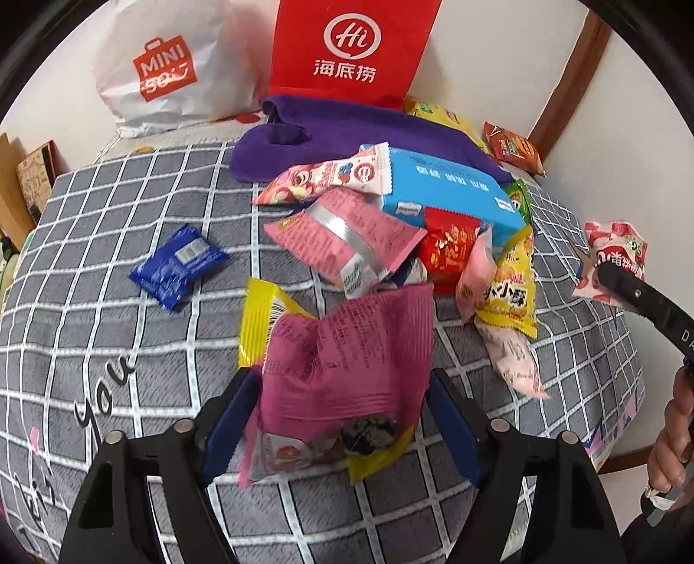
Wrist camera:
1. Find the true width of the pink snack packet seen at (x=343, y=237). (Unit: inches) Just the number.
2.7
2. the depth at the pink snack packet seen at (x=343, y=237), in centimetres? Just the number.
15.5
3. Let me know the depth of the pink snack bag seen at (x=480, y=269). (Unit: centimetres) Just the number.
16.3
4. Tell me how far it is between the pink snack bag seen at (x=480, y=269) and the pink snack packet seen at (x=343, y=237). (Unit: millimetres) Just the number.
95
